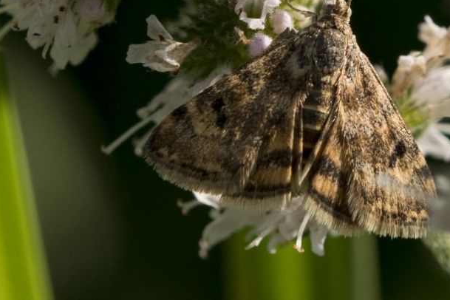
- What depth would a depth sensor at the camera report for the point at (9, 145), in inches? Roughly is fine. Leave out the unit.
= 3
- What distance is the flower cluster at pixel (246, 2) from the camera at, in inches? Roughly is fine. Leave out the unit.
= 3
- Can you tell how far the brown moth at pixel (304, 134) is from the camera, in inches? Roughly is fine. Leave out the unit.
= 3
- The point at (162, 141) is how far from the camera, in inches? Roughly is fine. Leave out the unit.
= 3
